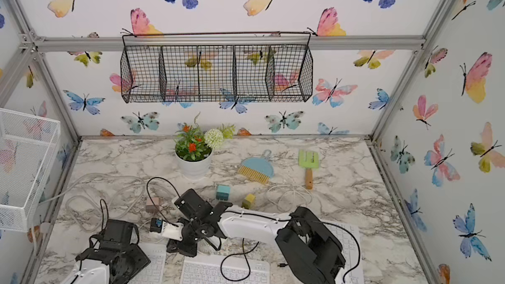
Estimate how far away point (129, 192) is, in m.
1.076
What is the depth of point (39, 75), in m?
1.018
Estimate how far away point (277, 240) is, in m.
0.570
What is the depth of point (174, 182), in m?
1.100
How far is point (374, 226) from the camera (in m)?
0.988
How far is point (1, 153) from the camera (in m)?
0.788
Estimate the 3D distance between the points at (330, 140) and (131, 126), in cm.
78.1
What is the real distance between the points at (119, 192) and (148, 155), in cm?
19.1
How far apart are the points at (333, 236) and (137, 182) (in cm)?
70.5
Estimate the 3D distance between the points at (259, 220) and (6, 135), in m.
0.677
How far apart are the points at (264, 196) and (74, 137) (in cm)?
76.7
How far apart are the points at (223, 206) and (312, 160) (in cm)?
54.9
